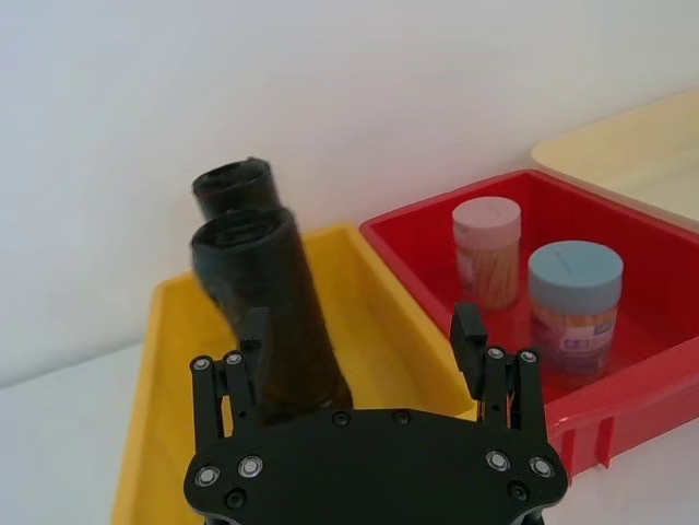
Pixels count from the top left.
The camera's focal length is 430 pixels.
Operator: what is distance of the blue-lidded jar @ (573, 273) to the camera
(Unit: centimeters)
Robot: 23.5 centimeters
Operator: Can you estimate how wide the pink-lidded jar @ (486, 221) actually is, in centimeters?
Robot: 4.6 centimeters
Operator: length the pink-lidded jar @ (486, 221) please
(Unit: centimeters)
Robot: 9.0 centimeters
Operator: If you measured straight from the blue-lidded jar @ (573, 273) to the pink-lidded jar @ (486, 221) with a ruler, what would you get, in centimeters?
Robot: 9.2 centimeters
